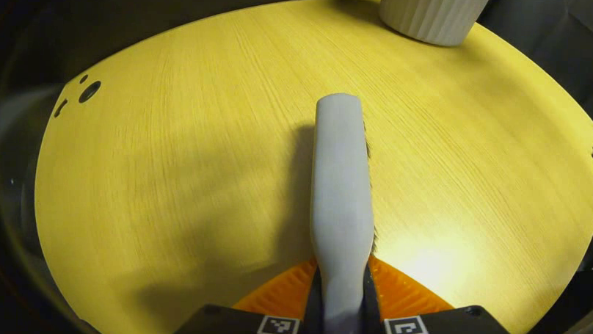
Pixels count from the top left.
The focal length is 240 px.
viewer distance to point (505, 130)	7.8 in
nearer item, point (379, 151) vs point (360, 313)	Point (360, 313)
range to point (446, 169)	7.2 in
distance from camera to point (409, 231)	6.2 in
